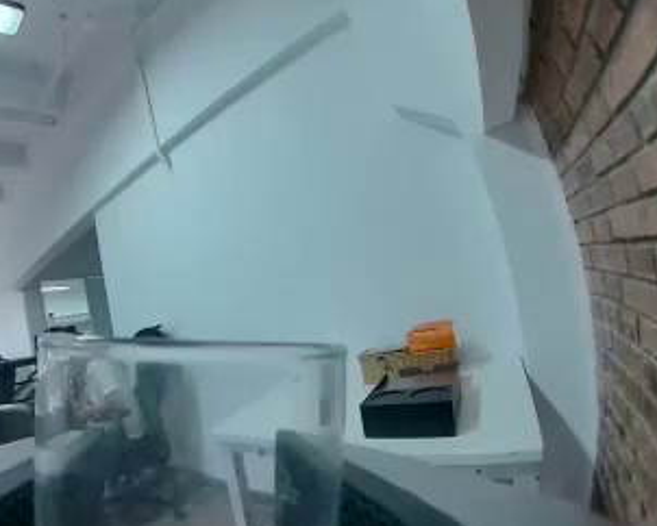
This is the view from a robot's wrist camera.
If I'm looking through this camera, how far away is pixel x=294, y=259? (Unit: millimetres) -> 1406
Distance of pixel x=388, y=414 from the lens? (Unit: millimetres) -> 731
Next, the distance between pixel x=420, y=381 and pixel x=388, y=414. (Unit: millimetres) -> 178
Pixel x=283, y=240 from pixel x=294, y=259, distance? (Unit: millimetres) -> 98
